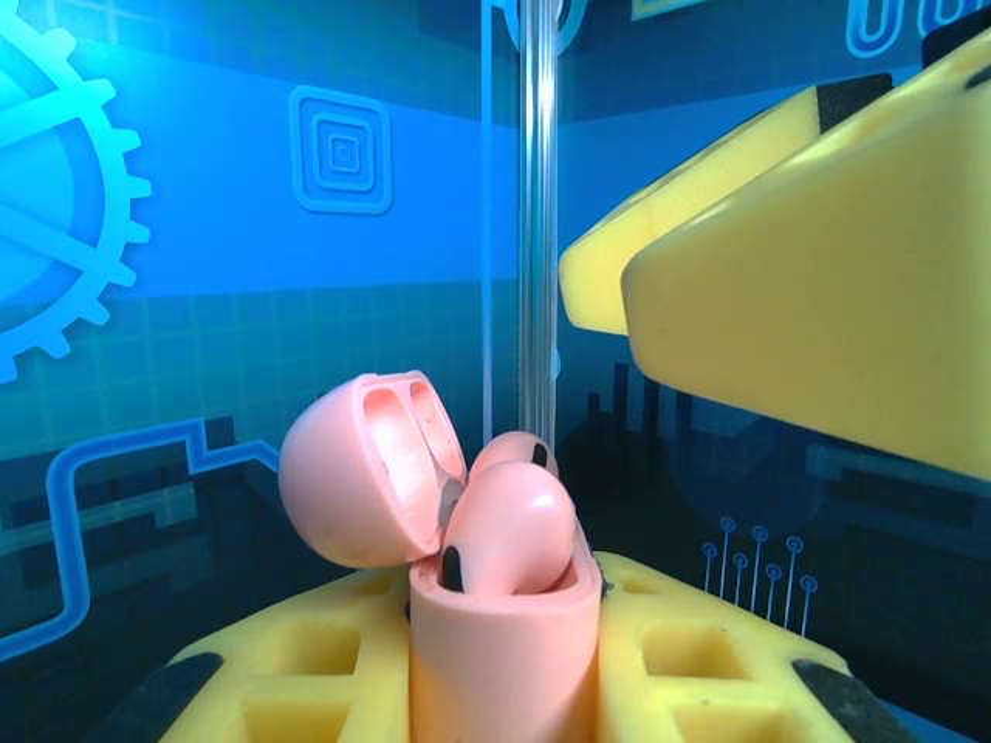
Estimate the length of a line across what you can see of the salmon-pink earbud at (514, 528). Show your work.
Physical span ≈ 1.5 cm
Edge pixels: (450, 523), (573, 534)
Apparent span = √((573 − 450)² + (534 − 523)²) = 123 px
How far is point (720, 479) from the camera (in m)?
0.69
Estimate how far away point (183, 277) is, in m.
0.51
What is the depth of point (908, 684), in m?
0.59
